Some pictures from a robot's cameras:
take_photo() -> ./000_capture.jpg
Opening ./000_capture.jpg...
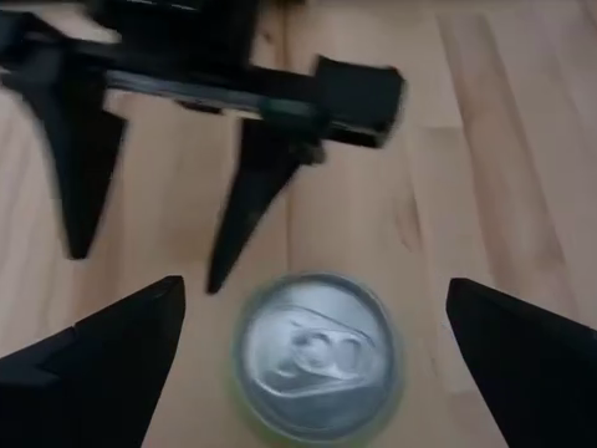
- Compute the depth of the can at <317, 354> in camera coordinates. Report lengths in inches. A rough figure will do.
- 9 inches.
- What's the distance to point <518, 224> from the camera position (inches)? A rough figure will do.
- 11 inches.
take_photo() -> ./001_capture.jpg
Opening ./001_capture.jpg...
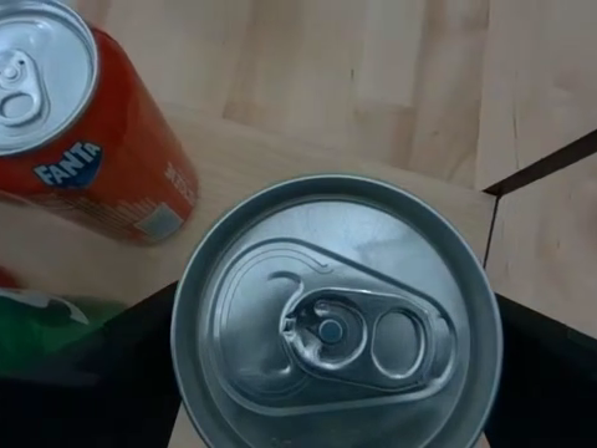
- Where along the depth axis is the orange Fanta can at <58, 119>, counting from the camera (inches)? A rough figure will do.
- 5 inches.
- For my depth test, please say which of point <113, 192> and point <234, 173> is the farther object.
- Point <234, 173>.
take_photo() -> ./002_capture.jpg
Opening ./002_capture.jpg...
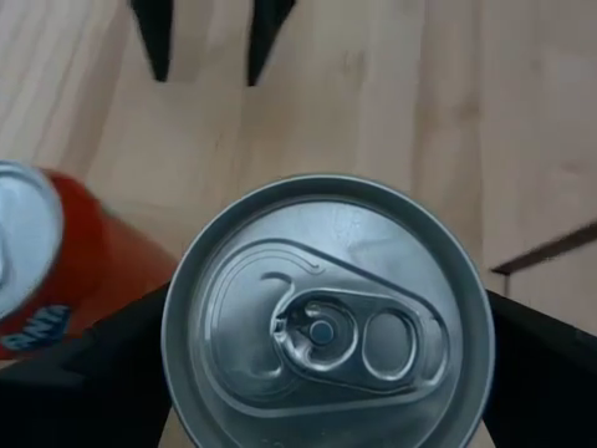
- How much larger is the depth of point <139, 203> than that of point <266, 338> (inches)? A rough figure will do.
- 9 inches.
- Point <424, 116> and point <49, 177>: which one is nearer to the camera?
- Point <49, 177>.
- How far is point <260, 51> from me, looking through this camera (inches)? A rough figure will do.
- 10 inches.
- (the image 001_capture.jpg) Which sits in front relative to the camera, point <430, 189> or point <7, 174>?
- Point <7, 174>.
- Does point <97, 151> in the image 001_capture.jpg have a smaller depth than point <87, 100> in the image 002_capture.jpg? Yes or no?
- Yes.
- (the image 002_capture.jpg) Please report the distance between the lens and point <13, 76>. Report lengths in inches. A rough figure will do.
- 14 inches.
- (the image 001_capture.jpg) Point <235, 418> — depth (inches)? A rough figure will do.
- 3 inches.
